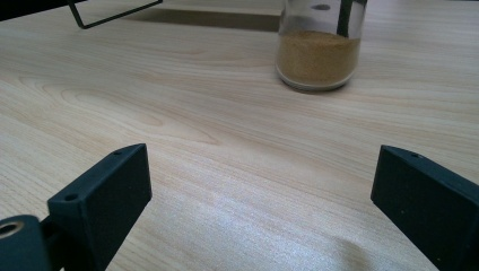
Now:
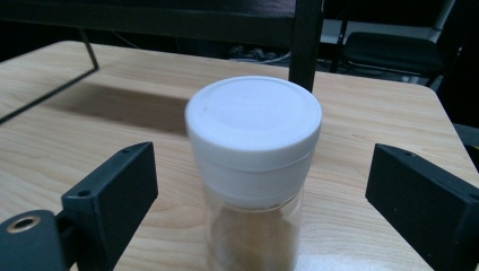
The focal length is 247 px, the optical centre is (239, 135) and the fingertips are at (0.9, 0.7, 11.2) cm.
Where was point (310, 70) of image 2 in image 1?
out of view
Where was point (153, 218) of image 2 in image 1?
[224, 62]
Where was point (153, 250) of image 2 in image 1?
[227, 75]
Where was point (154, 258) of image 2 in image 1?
[228, 78]
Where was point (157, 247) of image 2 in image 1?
[231, 74]
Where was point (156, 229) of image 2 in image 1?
[228, 67]
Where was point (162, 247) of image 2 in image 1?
[234, 74]
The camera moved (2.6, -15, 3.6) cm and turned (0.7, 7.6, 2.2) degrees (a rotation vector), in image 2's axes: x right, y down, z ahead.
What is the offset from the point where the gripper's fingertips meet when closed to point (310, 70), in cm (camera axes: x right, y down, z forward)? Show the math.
Match in image 1: out of view, so can't triangulate
Estimated depth ≈ 17.6 cm
Right of the camera = (x - centre x) × depth / focal length = (310 - 239) × 17.6 / 247 = 5.1 cm
Down from the camera = (y - centre y) × depth / focal length = (70 - 135) × 17.6 / 247 = -4.6 cm
From the fingertips = (right, down, depth) - fingertips = (5.1, -4.6, 17.6) - (0.9, 0.7, 11.2) = (4.2, -5.3, 6.4) cm
Would closing now pinch that exact spot? no
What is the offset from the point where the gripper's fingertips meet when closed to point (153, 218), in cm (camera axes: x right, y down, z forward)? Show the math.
Match in image 1: (224, 62)
Lens distortion: small
With the camera's turn undone = (224, 62) rotated by (-0.7, -7.6, -2.2) degrees = (188, 65)
Shift in y = 65 - 218 = -153 px
Pixels from centre = 65 - 135 = -70 px
Depth = (focal length × move down - pixels from centre × move ahead) / shift = (247 × (-15) - (-70) × 3.6) / (-153) = (-3705 - (-252)) / (-153) = -3453 / (-153) = 22.6 cm
Right of the camera ≈ -7.9 cm
Down from the camera ≈ 7.7 cm
From the fingertips = (right, down, depth) - fingertips = (-7.9, 7.7, 22.6) - (0.9, 0.7, 11.2) = (-8.8, 7.0, 11.4) cm
Would closing now pinch that exact spot? no
